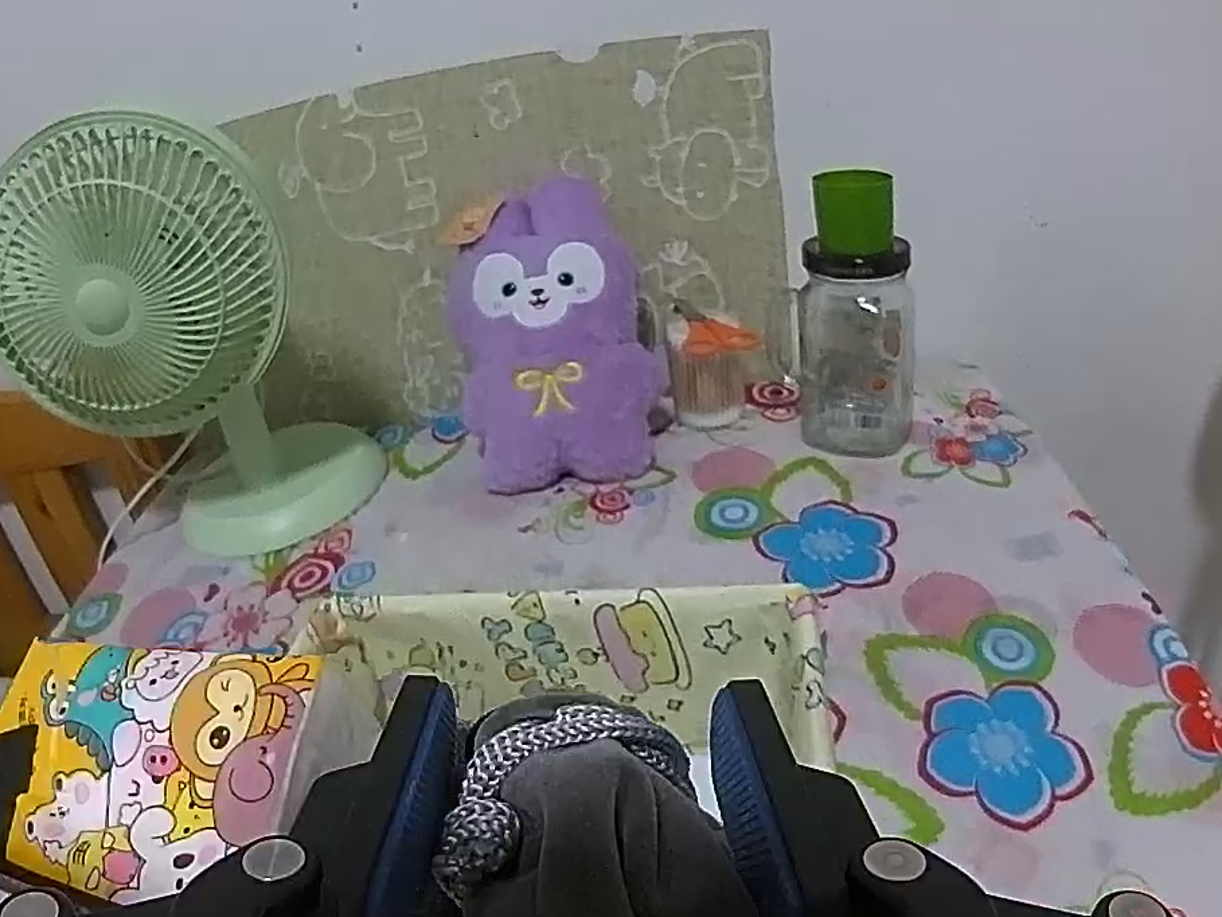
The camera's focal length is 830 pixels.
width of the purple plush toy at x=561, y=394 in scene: 12.0 centimetres.
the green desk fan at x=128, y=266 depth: 40.4 centimetres.
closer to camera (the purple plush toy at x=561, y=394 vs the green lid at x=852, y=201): The green lid.
